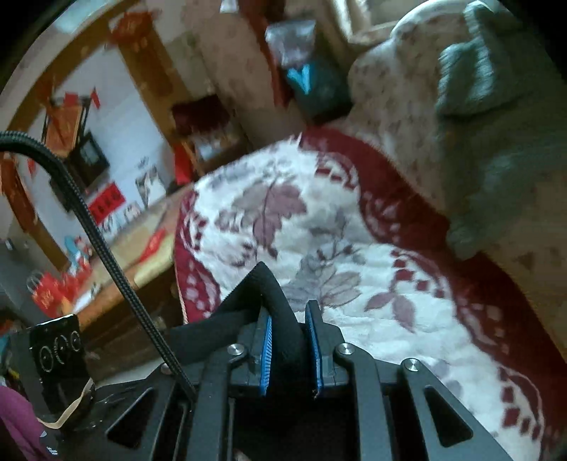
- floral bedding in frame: Yes
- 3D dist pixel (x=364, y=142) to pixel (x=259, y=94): 0.959 m
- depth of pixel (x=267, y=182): 0.437 m
